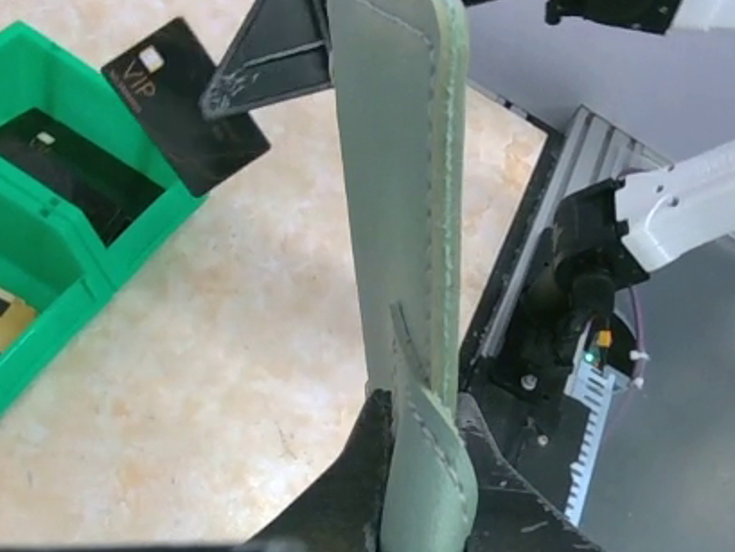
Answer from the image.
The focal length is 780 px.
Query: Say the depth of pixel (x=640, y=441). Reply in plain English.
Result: The distance between the lens and pixel (x=640, y=441) is 68.2 cm.
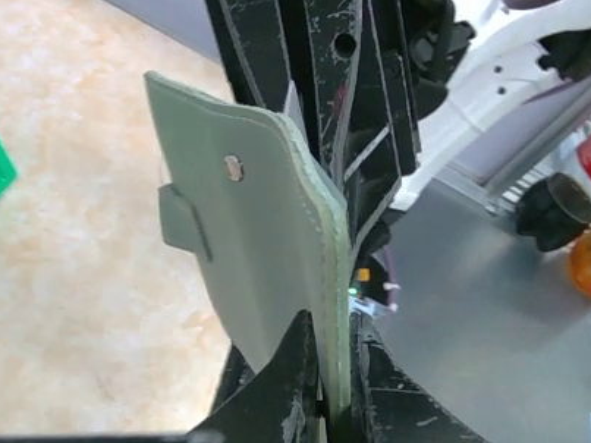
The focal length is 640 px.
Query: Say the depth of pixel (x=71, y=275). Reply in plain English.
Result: The distance between the lens and pixel (x=71, y=275) is 59.1 cm.
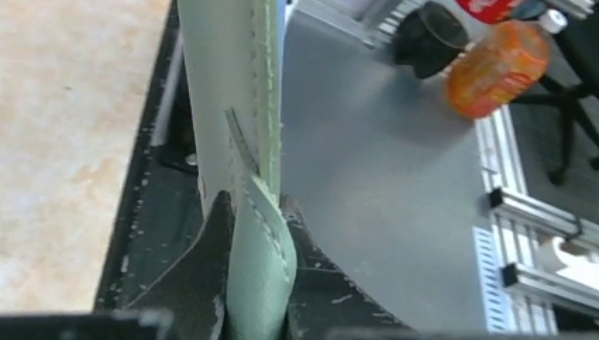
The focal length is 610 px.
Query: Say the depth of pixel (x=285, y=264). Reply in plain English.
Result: The distance between the lens and pixel (x=285, y=264) is 9.1 cm.
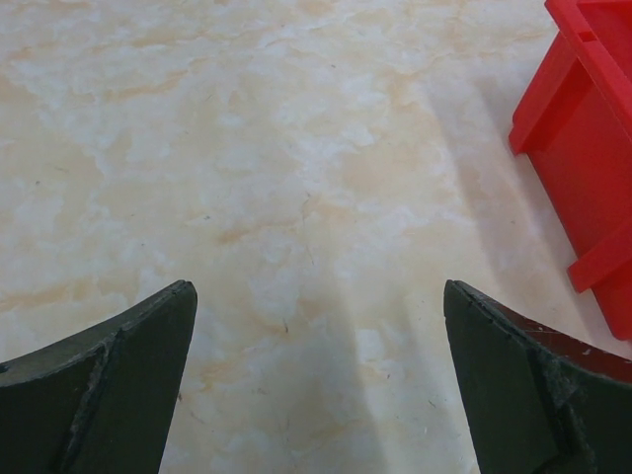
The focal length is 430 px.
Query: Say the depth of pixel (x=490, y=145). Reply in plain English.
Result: The distance between the lens and pixel (x=490, y=145) is 26.2 cm.
